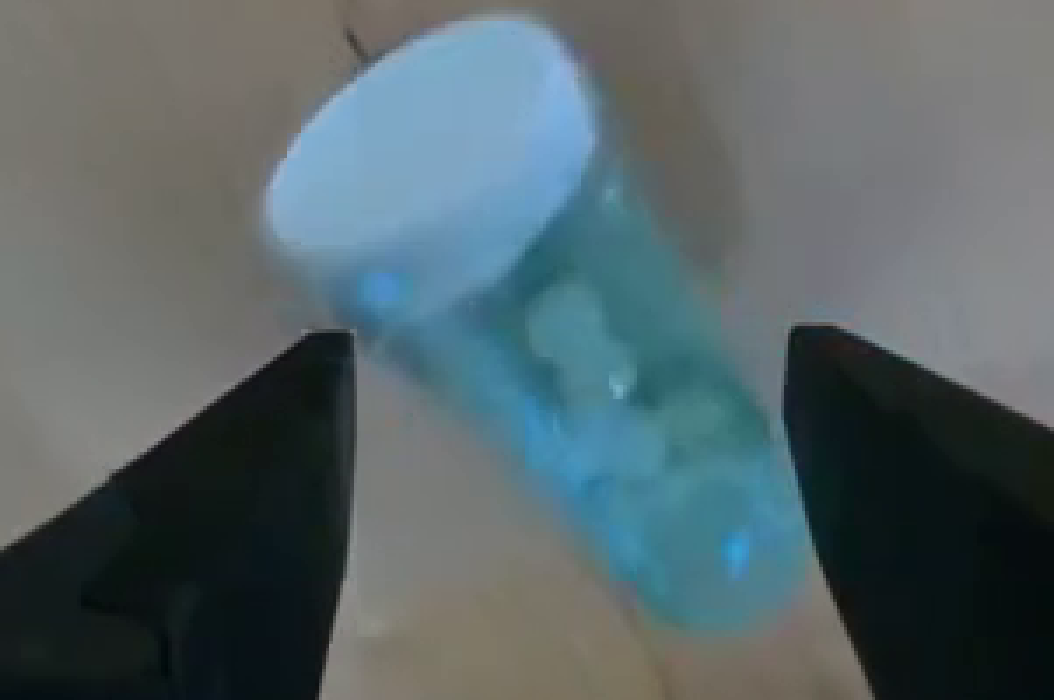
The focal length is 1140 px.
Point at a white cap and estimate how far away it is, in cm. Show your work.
Location: (365, 201)
Opposite edges: (320, 282), (561, 42)
Apparent size = √((561 - 320)² + (282 - 42)²) = 340 px
Physical size ≈ 3.1 cm
Depth = focal length × physical size / apparent size = 1140 × 3.1 / 340 = 10.4 cm
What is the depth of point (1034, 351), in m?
0.12
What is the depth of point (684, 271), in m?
0.11
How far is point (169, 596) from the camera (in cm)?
6.0
